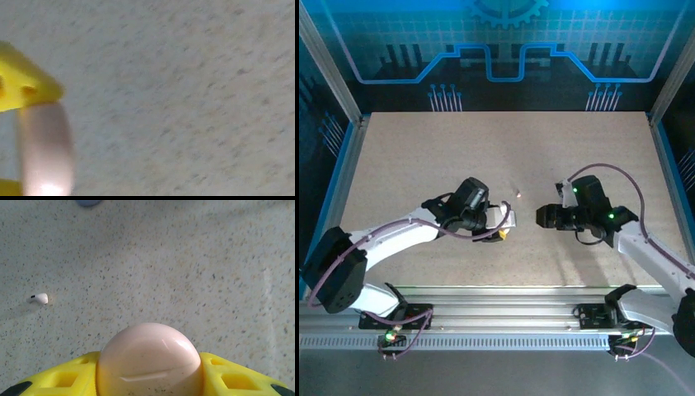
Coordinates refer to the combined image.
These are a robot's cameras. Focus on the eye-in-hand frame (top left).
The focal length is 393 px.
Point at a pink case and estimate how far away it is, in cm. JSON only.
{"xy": [45, 152], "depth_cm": 15.2}
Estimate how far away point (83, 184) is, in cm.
32.9
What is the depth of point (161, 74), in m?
0.278
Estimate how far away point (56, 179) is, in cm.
15.5
